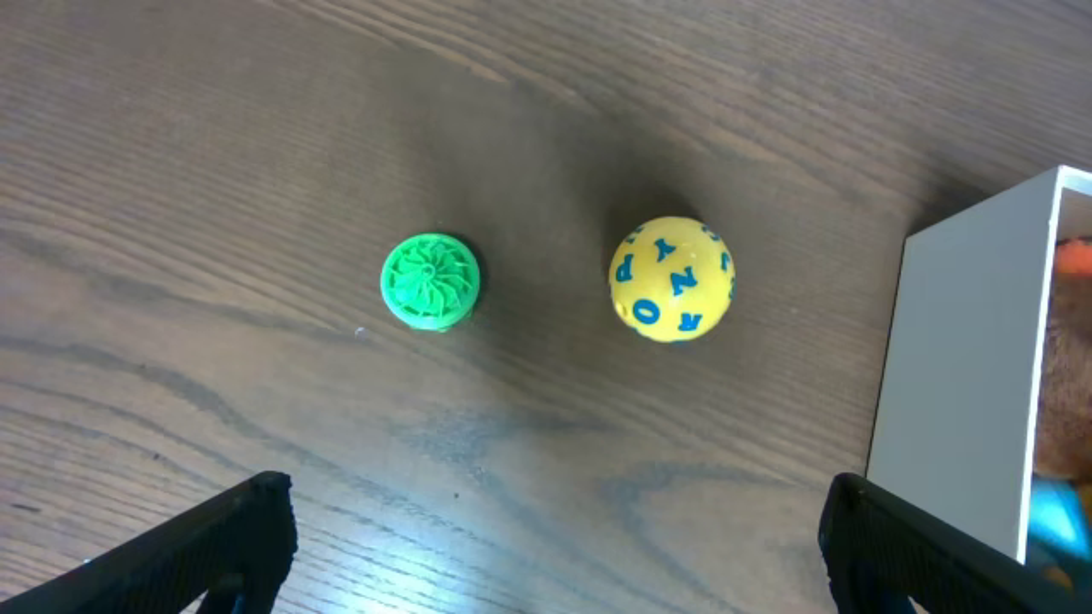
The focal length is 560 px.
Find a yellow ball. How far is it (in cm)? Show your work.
Location: (673, 265)
Edge pixels: (609, 279), (734, 279)
Size in the image = 734 - 609 = 125 px
True size ~ 6.1 cm
Depth = focal length * true size / size in the image = 560 * 6.1 / 125 = 27.3 cm
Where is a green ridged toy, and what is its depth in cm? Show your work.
Location: (430, 282)
Edge pixels: (381, 283), (480, 283)
Size in the image = 480 - 381 = 99 px
True size ~ 5.2 cm
Depth = focal length * true size / size in the image = 560 * 5.2 / 99 = 29.4 cm
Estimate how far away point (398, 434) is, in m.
0.298
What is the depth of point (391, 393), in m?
0.302
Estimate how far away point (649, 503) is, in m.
0.302
